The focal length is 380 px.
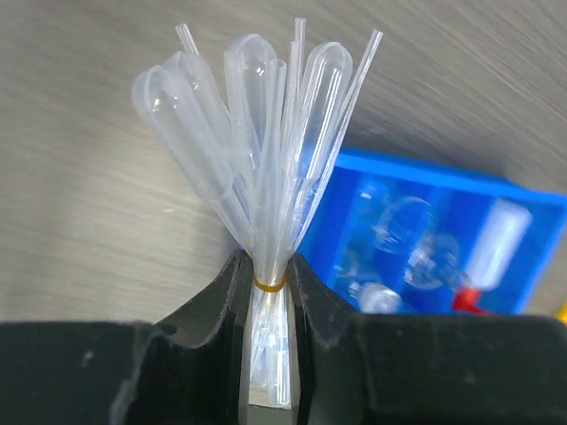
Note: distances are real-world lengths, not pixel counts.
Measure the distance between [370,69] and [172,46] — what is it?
18.5cm

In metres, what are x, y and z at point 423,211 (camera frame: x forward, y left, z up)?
(0.382, -0.142, 0.002)

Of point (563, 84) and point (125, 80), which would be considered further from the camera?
point (563, 84)

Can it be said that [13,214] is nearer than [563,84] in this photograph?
Yes

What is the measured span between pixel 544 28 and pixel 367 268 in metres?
0.327

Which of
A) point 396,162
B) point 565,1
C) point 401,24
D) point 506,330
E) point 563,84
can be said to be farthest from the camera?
point 563,84

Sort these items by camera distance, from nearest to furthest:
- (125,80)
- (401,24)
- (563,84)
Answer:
(125,80) < (401,24) < (563,84)

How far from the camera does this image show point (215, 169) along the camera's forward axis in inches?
4.79

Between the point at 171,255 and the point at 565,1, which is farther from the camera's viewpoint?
the point at 565,1

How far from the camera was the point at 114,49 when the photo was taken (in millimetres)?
290

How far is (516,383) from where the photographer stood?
3.2cm

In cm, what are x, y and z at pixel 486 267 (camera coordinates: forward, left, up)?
(44.4, -24.0, -6.5)

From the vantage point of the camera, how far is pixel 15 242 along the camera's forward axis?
12.61 inches

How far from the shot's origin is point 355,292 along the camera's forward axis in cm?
39.6

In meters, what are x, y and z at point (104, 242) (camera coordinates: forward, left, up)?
(0.345, 0.167, -0.028)

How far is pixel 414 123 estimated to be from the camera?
40.2cm

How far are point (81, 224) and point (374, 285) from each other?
28.0 centimetres

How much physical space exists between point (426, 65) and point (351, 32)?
0.304 feet

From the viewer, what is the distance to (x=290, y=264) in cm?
12.6

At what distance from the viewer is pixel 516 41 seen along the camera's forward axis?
1.322ft

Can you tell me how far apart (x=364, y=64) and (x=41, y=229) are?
328 millimetres

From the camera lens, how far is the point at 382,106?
0.382 m

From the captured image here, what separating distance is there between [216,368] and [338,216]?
12.98 inches
